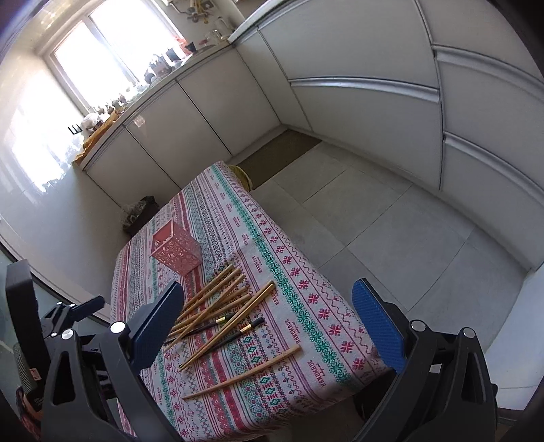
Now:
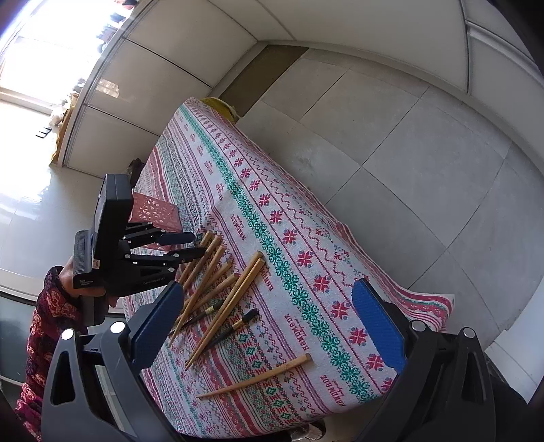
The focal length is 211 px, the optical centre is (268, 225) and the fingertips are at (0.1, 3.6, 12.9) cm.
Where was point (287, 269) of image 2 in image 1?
[290, 290]
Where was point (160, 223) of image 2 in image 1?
[188, 251]
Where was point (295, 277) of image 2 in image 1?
[296, 295]
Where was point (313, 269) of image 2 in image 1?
[308, 290]
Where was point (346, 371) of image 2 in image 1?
[326, 355]
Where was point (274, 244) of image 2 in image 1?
[283, 276]
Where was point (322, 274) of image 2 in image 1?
[314, 293]
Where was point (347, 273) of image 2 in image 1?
[330, 293]
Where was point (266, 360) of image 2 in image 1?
[265, 354]
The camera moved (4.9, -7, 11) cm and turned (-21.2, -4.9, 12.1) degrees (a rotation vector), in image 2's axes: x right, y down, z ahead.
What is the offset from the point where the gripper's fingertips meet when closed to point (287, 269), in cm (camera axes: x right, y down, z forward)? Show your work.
Match in image 1: (290, 290)
Lens distortion: small
Corrected for the turn = (290, 290) rotated by (21.2, 4.9, -12.1) degrees = (312, 203)
Parallax in y = 203 - 269 = -66 px
Pixels from centre = 203 - 225 = -22 px
Depth = (focal length × move down - pixels from centre × move ahead) / parallax = (211 × (-7) - (-22) × 11) / (-66) = (-1477 - (-242)) / (-66) = -1235 / (-66) = 18.7 cm
Right of the camera = (x - centre x) × depth / focal length = (287 - 268) × 18.7 / 211 = 1.7 cm
Down from the camera = (y - centre y) × depth / focal length = (269 - 225) × 18.7 / 211 = 3.9 cm
Offset = (right, down, depth) - fingertips = (1.7, 3.9, 18.7) - (0.1, 3.6, 12.9) = (1.6, 0.3, 5.8) cm
Between the fingers? no
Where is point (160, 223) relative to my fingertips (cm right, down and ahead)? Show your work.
Match in image 1: (188, 251)
Lens distortion: too large to triangulate
Depth ≈ 31.9 cm
Right of the camera ≈ -18.1 cm
Down from the camera ≈ -0.3 cm
Offset = (right, down, depth) - fingertips = (-18.1, -0.3, 31.9) - (0.1, 3.6, 12.9) = (-18.2, -3.9, 19.0) cm
Between the fingers? no
